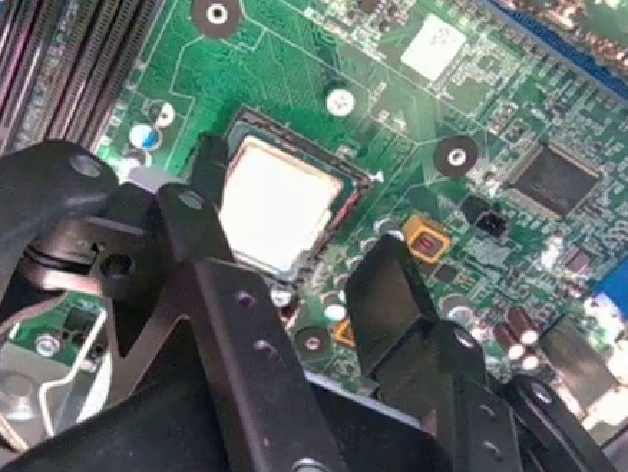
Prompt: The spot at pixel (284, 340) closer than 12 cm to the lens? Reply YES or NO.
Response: YES

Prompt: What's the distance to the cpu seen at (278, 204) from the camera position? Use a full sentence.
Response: The distance between the lens and the cpu seen at (278, 204) is 15.6 cm.

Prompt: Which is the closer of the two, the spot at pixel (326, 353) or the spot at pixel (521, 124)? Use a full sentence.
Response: Comparing the spot at pixel (326, 353) and the spot at pixel (521, 124), the smaller distance from the camera belongs to the spot at pixel (521, 124).

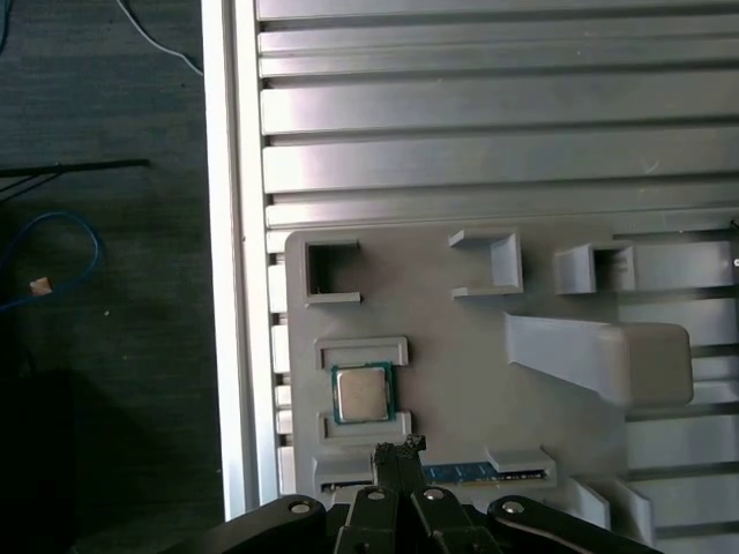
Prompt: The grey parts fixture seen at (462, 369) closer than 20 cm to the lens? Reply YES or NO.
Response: NO

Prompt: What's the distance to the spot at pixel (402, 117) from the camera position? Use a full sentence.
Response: The distance between the lens and the spot at pixel (402, 117) is 31.1 cm.

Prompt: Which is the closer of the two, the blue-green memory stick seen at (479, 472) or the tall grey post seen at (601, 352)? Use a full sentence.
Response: Comparing the blue-green memory stick seen at (479, 472) and the tall grey post seen at (601, 352), the smaller distance from the camera belongs to the tall grey post.

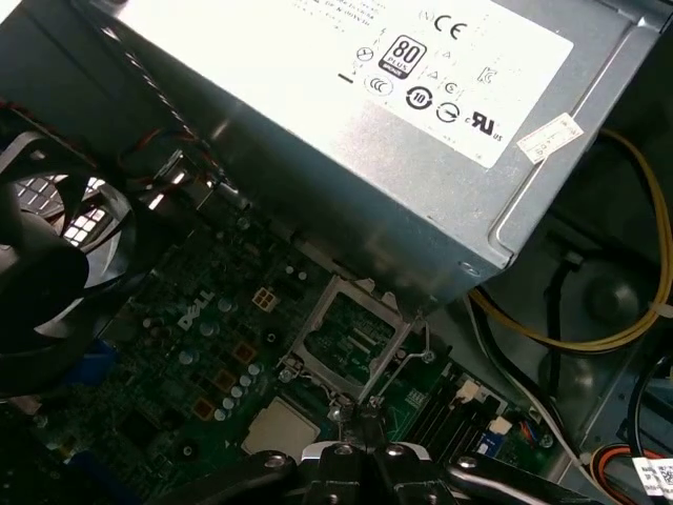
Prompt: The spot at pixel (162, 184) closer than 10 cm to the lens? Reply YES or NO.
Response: NO

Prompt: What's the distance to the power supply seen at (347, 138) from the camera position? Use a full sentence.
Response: The distance between the lens and the power supply seen at (347, 138) is 10.6 cm.

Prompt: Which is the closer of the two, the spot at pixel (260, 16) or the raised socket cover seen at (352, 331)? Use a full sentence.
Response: Comparing the spot at pixel (260, 16) and the raised socket cover seen at (352, 331), the smaller distance from the camera belongs to the spot at pixel (260, 16).

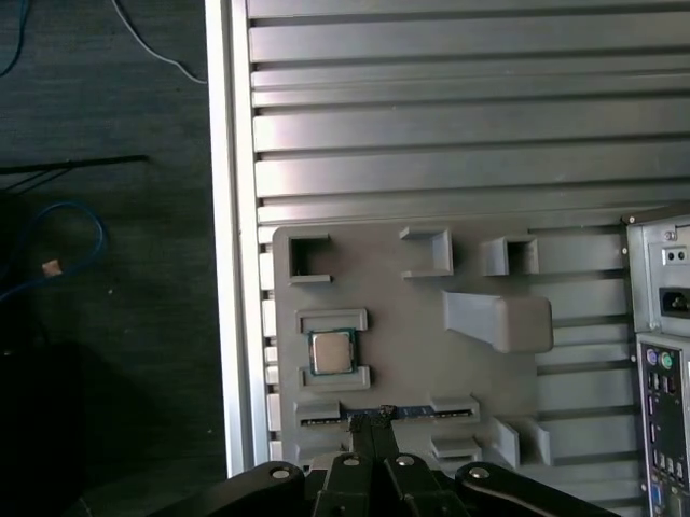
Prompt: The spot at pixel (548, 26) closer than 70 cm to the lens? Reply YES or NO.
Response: YES

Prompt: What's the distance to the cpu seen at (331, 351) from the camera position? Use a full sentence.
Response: The distance between the lens and the cpu seen at (331, 351) is 34.5 cm.

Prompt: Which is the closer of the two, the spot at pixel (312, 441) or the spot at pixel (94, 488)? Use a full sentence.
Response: Comparing the spot at pixel (312, 441) and the spot at pixel (94, 488), the smaller distance from the camera belongs to the spot at pixel (312, 441).

